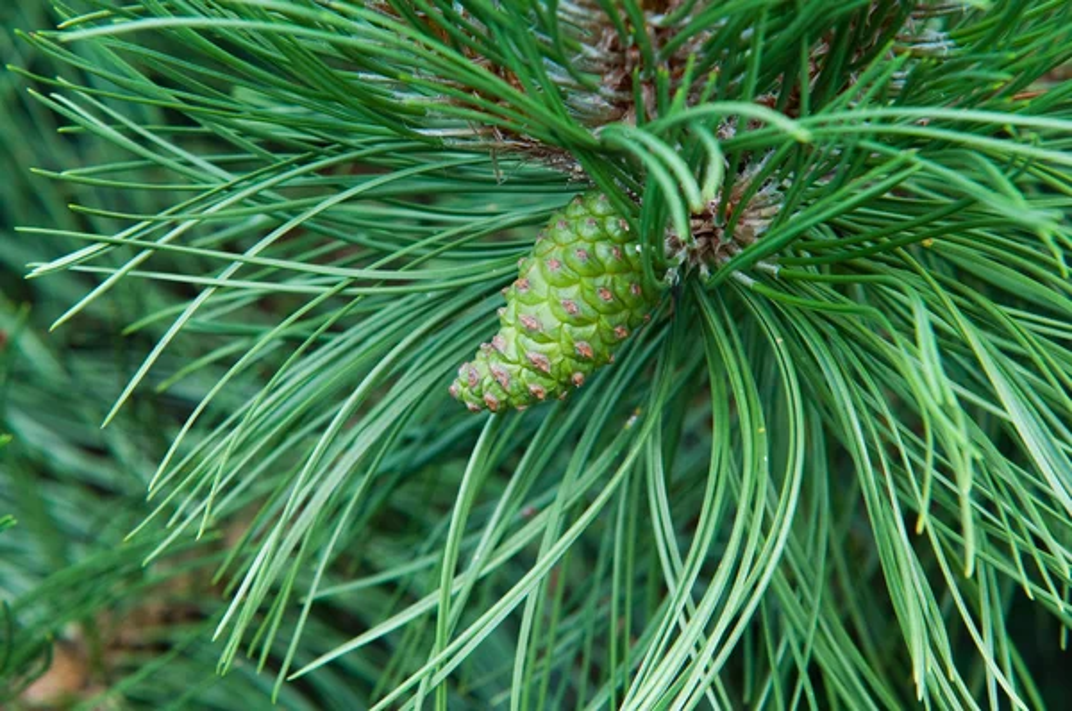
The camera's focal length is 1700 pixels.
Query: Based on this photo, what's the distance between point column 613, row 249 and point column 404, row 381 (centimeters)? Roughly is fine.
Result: 7 cm or so.
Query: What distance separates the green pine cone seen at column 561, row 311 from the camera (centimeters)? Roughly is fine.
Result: The camera is 39 cm from the green pine cone seen at column 561, row 311.
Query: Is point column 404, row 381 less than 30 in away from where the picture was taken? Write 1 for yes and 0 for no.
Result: 1
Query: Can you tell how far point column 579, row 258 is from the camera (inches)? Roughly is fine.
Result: Looks like 15 in.
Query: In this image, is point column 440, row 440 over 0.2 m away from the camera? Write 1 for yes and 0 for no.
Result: 1
